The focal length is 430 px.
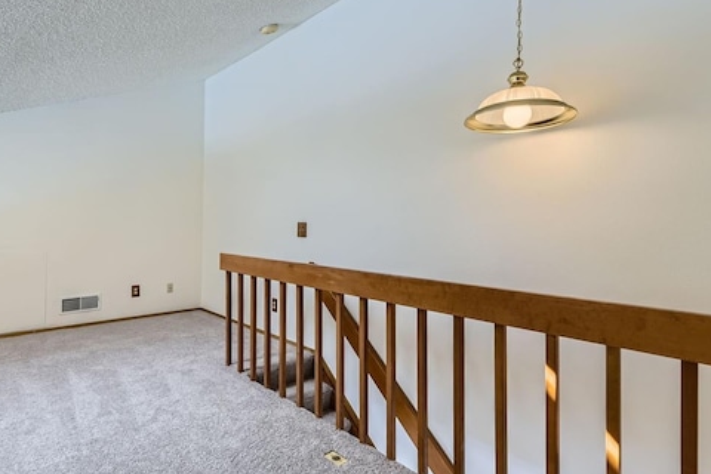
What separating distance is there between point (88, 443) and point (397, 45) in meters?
2.77

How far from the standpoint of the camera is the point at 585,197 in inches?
78.8

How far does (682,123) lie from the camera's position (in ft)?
5.79

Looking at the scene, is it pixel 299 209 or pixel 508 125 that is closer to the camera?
pixel 508 125

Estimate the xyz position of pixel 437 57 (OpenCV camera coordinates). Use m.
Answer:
(0.47, -1.05, 2.53)

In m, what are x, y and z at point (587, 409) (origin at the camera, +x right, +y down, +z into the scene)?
(1.01, 0.76, 2.04)

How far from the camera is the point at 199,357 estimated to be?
10.1ft

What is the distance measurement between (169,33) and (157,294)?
2.73 metres

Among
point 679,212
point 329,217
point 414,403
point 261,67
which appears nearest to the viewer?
point 679,212

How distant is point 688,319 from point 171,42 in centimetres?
311

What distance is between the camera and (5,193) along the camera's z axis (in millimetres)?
3359

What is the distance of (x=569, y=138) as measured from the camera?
2.04 metres

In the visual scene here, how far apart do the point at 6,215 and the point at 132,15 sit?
7.70ft

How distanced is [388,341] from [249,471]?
782mm

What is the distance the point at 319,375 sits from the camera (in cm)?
227

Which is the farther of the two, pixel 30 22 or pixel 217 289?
pixel 217 289

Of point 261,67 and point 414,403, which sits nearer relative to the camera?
point 414,403

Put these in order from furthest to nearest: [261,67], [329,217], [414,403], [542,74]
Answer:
[261,67], [329,217], [414,403], [542,74]

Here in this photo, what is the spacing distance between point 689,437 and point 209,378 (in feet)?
7.66

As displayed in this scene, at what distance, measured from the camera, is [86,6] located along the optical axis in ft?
6.32

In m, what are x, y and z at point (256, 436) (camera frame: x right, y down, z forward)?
(-0.47, 0.94, 2.02)

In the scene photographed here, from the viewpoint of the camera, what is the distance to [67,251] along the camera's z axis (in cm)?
373

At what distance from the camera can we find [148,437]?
196cm
